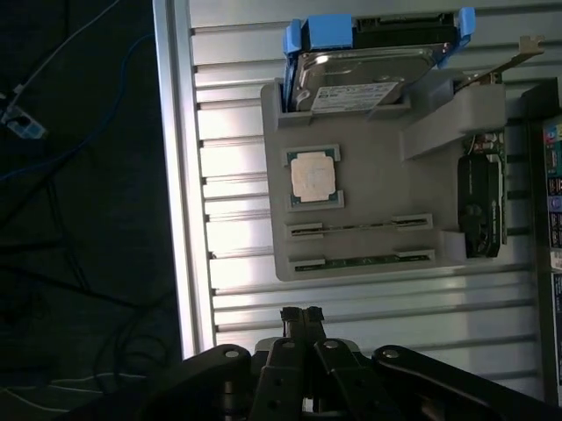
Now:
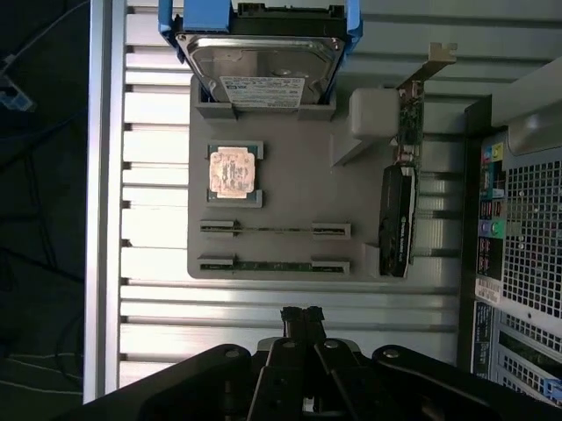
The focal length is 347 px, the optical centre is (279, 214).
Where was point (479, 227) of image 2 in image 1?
[548, 203]
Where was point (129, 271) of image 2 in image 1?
[217, 282]
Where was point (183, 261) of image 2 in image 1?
[271, 266]
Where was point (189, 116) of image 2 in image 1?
[262, 127]
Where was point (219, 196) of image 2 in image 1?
[302, 200]
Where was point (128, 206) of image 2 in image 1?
[209, 219]
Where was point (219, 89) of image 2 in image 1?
[308, 99]
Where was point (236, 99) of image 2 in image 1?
[318, 107]
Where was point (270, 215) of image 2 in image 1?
[352, 213]
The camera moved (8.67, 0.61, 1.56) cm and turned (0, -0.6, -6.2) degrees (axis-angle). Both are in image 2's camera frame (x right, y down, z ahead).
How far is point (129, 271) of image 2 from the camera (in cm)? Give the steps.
Match in image 1: (217, 282)
Lens distortion: small
Corrected for the turn = (217, 282) rotated by (0, 0.6, 6.2) degrees = (214, 275)
Parallax in x = 214 - 129 = 85 px
Pixels from centre = 214 - 279 = -65 px
Depth = (focal length · move right - pixels from centre · move ahead) / parallax = (347 · 8.67 - (-65) · 1.56) / 85 = (3008.49 - (-101.4)) / 85 = 3109.89 / 85 = 36.6 cm
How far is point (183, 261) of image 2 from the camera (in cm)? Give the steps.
Match in image 1: (271, 266)
Lens distortion: small
Corrected for the turn = (271, 266) rotated by (0, 0.6, 6.2) degrees = (269, 265)
Parallax in x = 269 - 183 = 86 px
Pixels from centre = 269 - 279 = -10 px
Depth = (focal length · move right - pixels from centre · move ahead) / parallax = (347 · 8.67 - (-10) · 1.56) / 86 = (3008.49 - (-15.6)) / 86 = 3024.09 / 86 = 35.2 cm
